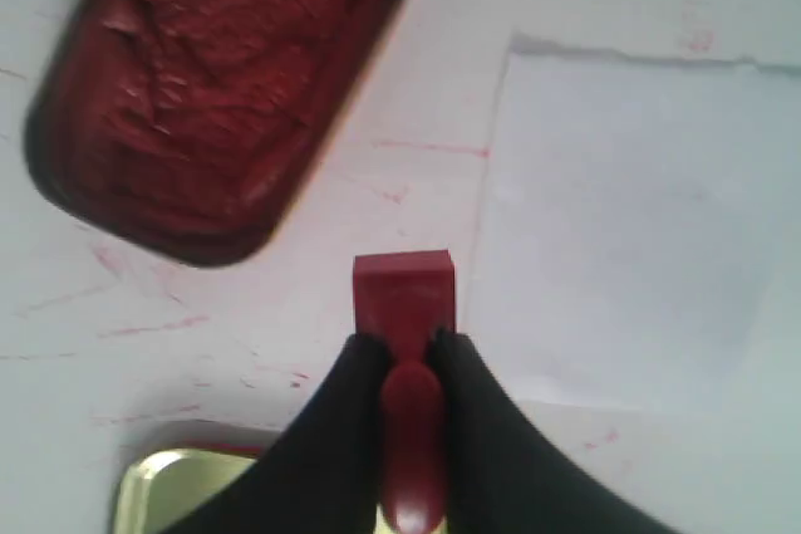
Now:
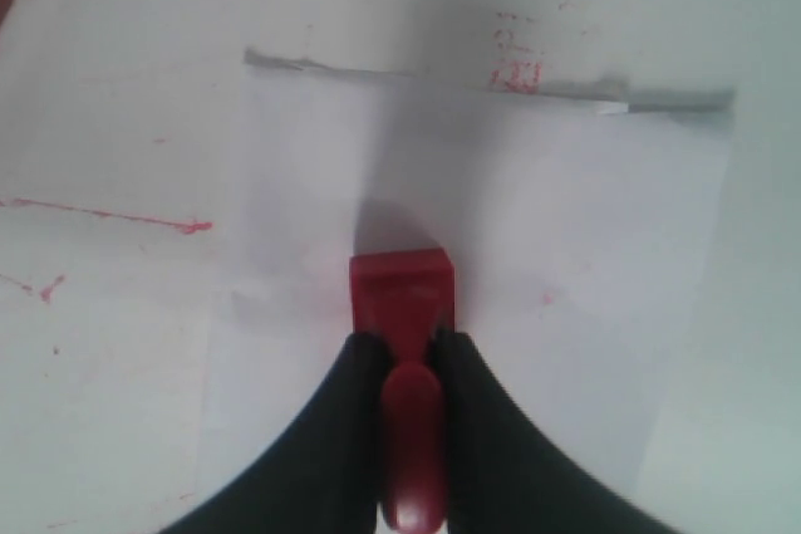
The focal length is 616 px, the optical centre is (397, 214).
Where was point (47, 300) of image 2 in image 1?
[398, 202]
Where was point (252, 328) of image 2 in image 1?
[514, 215]
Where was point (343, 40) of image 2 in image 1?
[572, 35]
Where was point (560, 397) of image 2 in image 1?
[710, 256]
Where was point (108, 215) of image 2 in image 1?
[434, 149]
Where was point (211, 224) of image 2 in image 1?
[492, 151]
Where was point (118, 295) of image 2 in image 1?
[437, 197]
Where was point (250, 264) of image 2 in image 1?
[514, 175]
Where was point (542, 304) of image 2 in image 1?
[698, 194]
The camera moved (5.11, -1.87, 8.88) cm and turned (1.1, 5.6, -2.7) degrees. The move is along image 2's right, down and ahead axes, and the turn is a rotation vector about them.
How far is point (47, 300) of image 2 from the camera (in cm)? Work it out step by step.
In image 1: (398, 202)
Lens distortion: small
Corrected for the turn = (398, 202) rotated by (-1.1, -5.6, 2.7) degrees = (338, 212)
Shift in x = 338 − 47 = 291 px
Pixels from centre = 338 − 397 = -59 px
Depth = (focal length × move right − pixels from centre × move ahead) / shift = (616 × 5.11 − (-59) × 8.88) / 291 = (3147.76 − (-523.92)) / 291 = 3671.68 / 291 = 12.6 cm
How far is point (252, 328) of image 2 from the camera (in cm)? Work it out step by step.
In image 1: (514, 215)
Lens distortion: small
Corrected for the turn = (514, 215) rotated by (-1.1, -5.6, 2.7) degrees = (452, 231)
Shift in x = 452 − 252 = 200 px
Pixels from centre = 452 − 397 = 55 px
Depth = (focal length × move right − pixels from centre × move ahead) / shift = (616 × 5.11 − 55 × 8.88) / 200 = (3147.76 − 488.4) / 200 = 2659.36 / 200 = 13.3 cm
